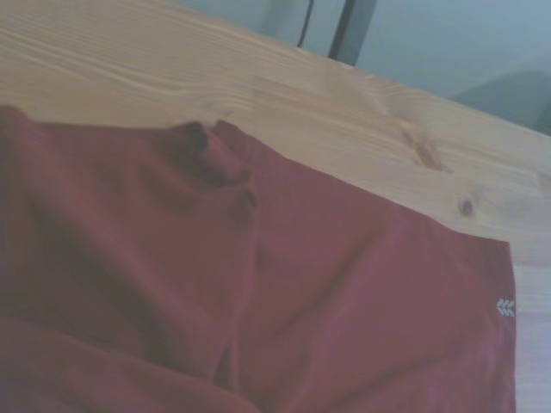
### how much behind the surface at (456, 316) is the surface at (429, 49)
512 millimetres

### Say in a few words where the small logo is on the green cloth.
The cloth is red, not green; the logo is near its right edge.

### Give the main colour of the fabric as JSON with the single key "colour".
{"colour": "dark red"}

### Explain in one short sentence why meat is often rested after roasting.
Resting lets the juices settle so that less runs out when the meat is cut.

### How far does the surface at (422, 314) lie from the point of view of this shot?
406 millimetres

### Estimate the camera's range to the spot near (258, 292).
343 millimetres

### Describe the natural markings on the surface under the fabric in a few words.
wood grain with knots

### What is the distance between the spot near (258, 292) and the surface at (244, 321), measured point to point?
22 millimetres

